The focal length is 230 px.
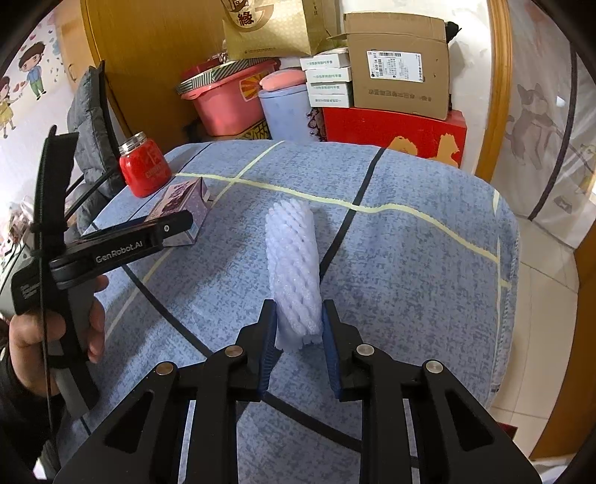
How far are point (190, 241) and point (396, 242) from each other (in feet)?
0.609

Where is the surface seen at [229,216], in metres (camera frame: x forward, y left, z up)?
(0.228, 0.069, 0.035)

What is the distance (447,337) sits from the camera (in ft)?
0.369

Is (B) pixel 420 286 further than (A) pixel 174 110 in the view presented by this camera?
No

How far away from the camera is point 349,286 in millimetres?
151

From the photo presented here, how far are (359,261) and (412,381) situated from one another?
107 millimetres

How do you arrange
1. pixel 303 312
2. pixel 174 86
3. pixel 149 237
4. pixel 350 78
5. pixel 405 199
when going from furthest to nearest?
pixel 174 86, pixel 350 78, pixel 405 199, pixel 149 237, pixel 303 312

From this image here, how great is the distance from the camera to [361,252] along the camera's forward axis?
0.167m

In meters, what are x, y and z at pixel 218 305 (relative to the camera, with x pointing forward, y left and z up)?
(0.164, 0.059, -0.042)

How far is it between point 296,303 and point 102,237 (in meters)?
0.127

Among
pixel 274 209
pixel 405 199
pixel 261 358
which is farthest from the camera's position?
pixel 405 199

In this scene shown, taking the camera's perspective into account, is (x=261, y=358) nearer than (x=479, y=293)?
Yes

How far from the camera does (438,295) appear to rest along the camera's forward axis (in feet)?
0.426

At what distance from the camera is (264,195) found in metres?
0.239

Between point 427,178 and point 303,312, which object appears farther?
point 427,178

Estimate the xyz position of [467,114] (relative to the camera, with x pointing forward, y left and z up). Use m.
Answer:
(0.441, -0.505, 0.400)

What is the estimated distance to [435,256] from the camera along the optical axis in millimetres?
148

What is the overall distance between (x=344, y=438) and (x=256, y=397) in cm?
7.0

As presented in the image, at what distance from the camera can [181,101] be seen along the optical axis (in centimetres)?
61.1

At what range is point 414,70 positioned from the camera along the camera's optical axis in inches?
13.55

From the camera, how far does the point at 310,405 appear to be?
0.351ft

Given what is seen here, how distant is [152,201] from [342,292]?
308mm

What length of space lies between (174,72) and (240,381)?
2.959ft
